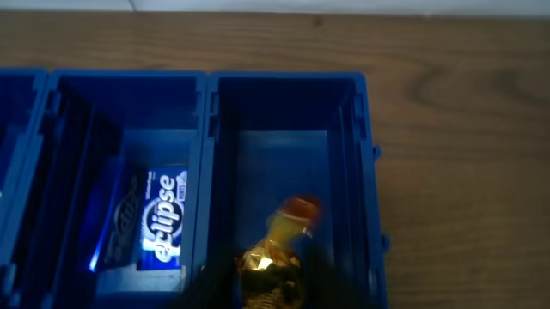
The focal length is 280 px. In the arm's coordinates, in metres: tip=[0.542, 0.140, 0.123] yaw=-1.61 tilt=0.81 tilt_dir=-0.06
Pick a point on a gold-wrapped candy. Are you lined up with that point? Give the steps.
Gold-wrapped candy: at (271, 263)
Spot straight below the gripper: (274, 243)
Error right in the image ~ -0.001 m
Error up in the image ~ -0.006 m
Image right, in the arm's axes = (cos(yaw), sin(yaw)) = (cos(-1.61), sin(-1.61)) = (-0.039, -0.999)
Image up, in the arm's axes = (-sin(yaw), cos(yaw)) = (0.999, -0.039)
Move = error right * image right + error up * image up = -0.001 * (-0.039, -0.999) + (-0.006) * (0.999, -0.039) = (-0.006, 0.001) m
Goal = tip + move = (0.542, 0.140) + (-0.006, 0.001) = (0.536, 0.141) m
Length of the move = sqrt((-0.006)**2 + 0.001**2) = 0.006 m
Lined up (within 0.02 m)? 0.006 < 0.02, so yes
